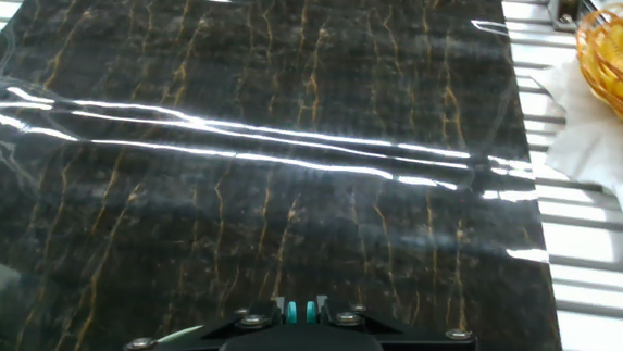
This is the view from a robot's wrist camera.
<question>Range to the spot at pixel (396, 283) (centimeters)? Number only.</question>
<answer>40</answer>
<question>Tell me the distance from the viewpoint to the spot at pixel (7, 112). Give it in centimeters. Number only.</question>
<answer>51</answer>
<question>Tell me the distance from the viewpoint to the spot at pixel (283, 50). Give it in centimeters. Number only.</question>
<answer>57</answer>
